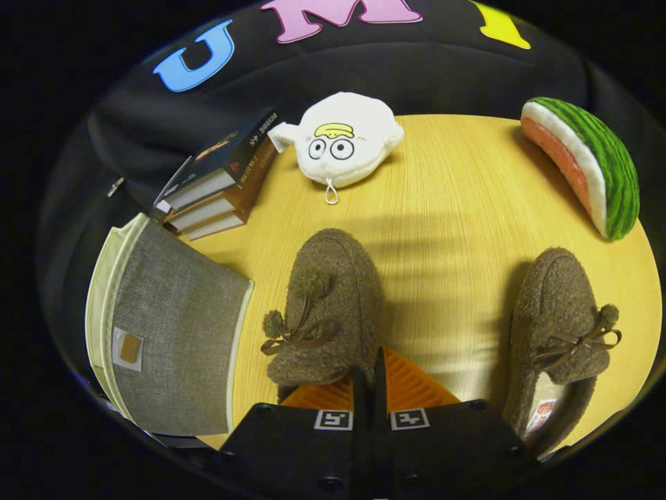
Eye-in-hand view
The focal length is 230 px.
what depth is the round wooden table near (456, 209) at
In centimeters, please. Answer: 24.4
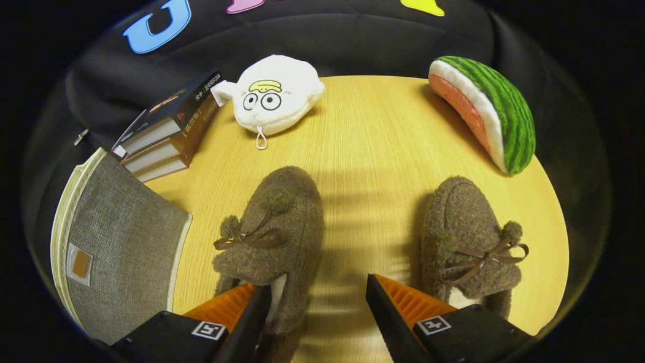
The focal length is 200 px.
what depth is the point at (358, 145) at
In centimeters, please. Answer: 29.3
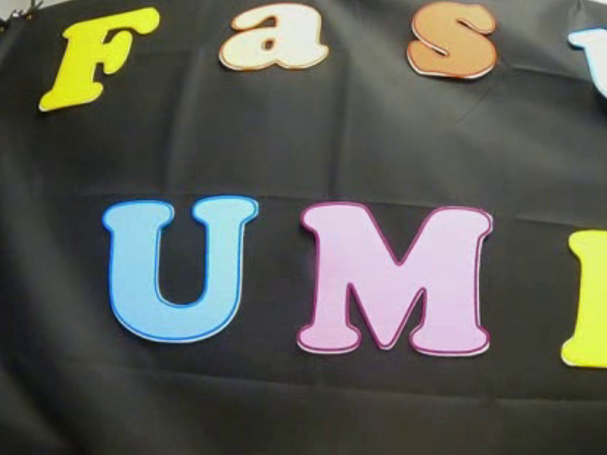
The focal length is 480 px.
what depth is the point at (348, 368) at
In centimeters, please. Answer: 84.7
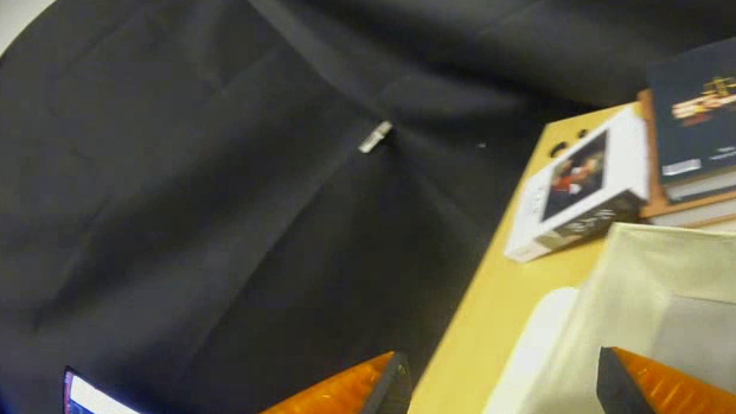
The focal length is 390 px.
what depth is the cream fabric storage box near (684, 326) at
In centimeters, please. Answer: 28.5
